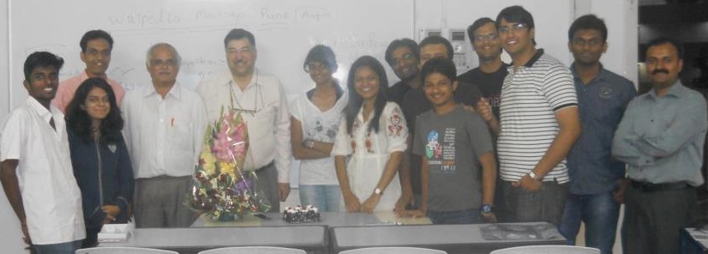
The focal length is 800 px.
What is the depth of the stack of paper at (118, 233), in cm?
323.6
